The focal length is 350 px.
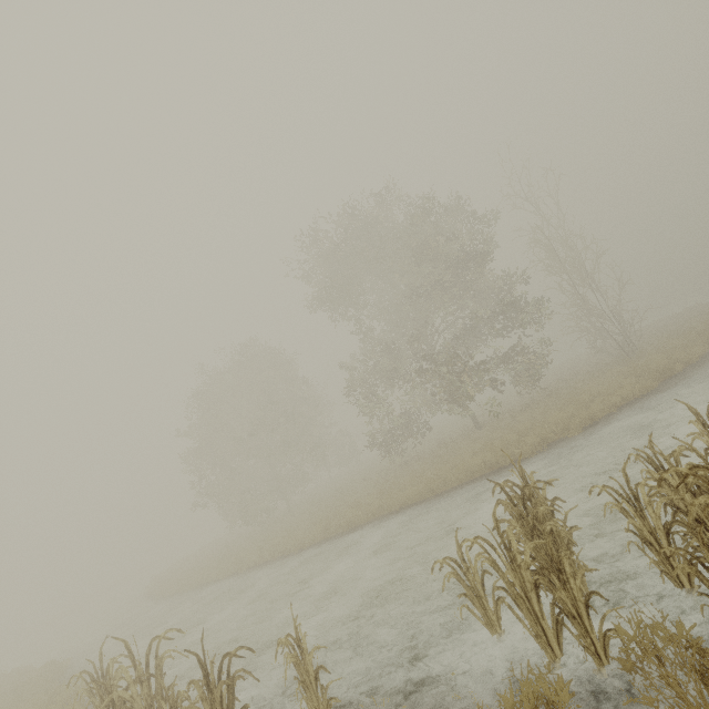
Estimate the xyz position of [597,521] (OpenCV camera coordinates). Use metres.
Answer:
(4.59, 3.15, 6.69)

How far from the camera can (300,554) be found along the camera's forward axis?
50.9 feet

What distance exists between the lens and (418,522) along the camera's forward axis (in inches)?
467

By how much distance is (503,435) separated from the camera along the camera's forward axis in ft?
52.6

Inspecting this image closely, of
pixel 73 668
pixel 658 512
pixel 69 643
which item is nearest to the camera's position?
pixel 658 512

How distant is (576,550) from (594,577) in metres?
0.97

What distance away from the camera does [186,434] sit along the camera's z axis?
26281 millimetres

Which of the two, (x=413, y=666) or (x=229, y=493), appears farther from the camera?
(x=229, y=493)

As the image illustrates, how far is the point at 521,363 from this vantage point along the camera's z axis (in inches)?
824

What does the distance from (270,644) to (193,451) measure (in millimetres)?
24269

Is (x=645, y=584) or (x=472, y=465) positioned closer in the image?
(x=645, y=584)

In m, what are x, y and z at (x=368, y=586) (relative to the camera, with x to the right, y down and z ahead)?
(0.35, 5.86, 8.95)

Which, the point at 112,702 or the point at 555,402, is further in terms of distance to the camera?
the point at 555,402

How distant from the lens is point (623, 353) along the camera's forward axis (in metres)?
23.7

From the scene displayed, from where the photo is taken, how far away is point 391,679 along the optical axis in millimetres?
5168

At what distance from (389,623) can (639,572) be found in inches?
170

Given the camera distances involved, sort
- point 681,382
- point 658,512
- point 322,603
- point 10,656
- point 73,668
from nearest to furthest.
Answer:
point 658,512 < point 322,603 < point 681,382 < point 73,668 < point 10,656

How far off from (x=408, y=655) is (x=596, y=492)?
530 cm

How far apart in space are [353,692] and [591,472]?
7307 mm

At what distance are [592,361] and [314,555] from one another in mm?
26465

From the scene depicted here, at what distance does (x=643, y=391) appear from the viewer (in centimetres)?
1320
